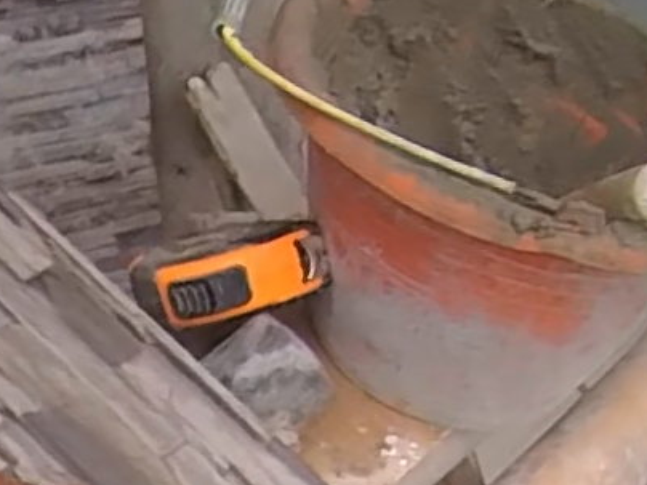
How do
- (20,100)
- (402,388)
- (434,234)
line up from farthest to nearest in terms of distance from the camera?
1. (20,100)
2. (402,388)
3. (434,234)

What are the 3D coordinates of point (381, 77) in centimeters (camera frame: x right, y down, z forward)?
(3.9, -10.9, 67.9)

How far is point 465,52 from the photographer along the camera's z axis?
27.23 inches

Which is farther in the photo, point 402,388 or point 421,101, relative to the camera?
point 421,101

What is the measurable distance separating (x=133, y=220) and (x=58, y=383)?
0.608m

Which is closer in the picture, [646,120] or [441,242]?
[441,242]

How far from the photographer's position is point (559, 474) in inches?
24.58

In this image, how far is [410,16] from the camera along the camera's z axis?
66.2 cm

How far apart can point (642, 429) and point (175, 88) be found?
60.1 centimetres

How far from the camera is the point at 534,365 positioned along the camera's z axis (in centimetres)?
56.1

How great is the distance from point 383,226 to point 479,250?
0.174 feet

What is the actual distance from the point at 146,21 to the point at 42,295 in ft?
1.602

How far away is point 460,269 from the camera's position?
0.525 m

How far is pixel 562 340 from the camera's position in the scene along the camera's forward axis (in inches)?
21.59

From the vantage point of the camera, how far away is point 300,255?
589 millimetres

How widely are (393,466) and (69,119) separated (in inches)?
22.27

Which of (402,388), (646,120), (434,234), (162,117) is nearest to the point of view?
(434,234)

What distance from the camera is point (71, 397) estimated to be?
513mm

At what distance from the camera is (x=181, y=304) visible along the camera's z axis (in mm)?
571

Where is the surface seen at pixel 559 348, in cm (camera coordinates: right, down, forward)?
(12.9, 5.8, 55.3)

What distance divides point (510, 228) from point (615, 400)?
0.273 m

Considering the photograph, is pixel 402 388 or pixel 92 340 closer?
pixel 92 340

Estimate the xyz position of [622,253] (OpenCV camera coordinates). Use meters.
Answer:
(0.139, 0.005, 0.470)
